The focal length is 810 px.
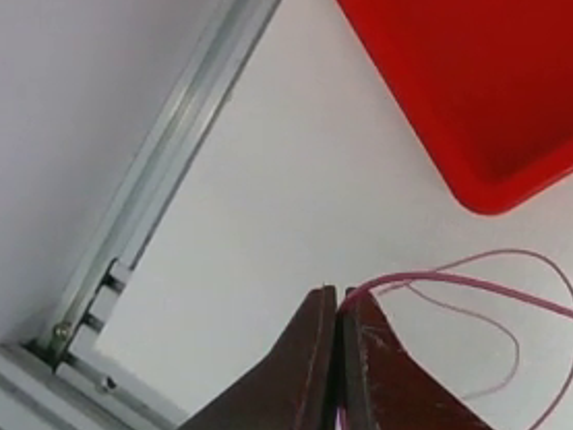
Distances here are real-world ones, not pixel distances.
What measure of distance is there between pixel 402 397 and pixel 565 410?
0.383 metres

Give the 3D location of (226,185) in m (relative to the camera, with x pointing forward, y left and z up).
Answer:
(0.513, 0.040, 0.018)

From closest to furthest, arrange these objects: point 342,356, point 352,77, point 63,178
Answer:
1. point 342,356
2. point 352,77
3. point 63,178

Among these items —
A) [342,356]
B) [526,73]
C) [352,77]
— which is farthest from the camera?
[352,77]

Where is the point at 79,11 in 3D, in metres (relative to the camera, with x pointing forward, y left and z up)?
(0.458, 0.117, 0.113)

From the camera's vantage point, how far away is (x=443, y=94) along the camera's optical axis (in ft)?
1.526

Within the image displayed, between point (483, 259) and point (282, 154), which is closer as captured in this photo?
point (483, 259)

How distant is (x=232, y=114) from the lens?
0.515 metres

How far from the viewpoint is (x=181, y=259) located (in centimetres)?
52.1

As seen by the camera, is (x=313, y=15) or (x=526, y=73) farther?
(x=313, y=15)

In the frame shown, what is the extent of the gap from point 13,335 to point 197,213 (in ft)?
0.536

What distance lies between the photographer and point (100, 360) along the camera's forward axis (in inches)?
21.54

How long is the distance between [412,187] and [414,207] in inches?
0.49

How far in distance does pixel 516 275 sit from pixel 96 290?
0.282 meters

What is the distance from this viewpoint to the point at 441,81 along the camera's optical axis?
466 mm

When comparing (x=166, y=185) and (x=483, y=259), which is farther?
(x=166, y=185)

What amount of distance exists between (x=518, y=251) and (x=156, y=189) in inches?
9.38

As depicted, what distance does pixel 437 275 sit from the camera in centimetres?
46.6

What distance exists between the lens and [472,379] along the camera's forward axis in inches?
17.94

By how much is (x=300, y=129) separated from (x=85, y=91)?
13.2cm

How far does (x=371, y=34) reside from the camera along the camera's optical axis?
41.0 cm

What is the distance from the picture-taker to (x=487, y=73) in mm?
457

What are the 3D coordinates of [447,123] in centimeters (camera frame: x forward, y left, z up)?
(40.1, -7.9, 4.5)
